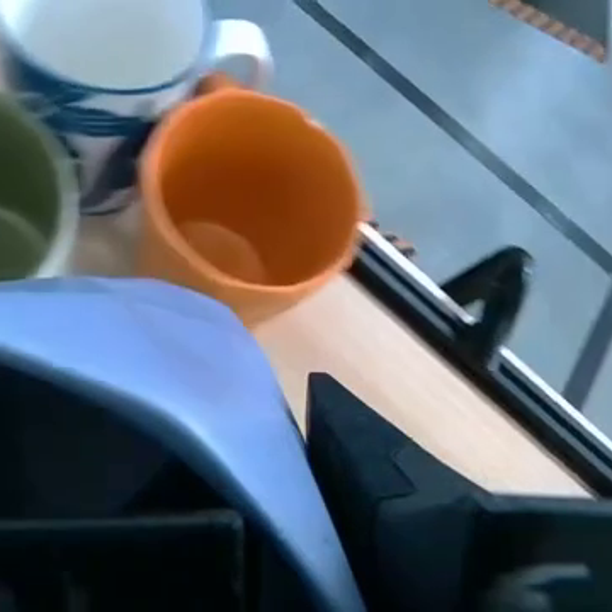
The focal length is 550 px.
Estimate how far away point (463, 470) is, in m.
0.30
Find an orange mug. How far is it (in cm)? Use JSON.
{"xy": [252, 192], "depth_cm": 26.4}
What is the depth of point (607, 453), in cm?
36.4
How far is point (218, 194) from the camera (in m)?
0.27
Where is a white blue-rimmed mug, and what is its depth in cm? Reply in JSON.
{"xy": [104, 58], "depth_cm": 19.7}
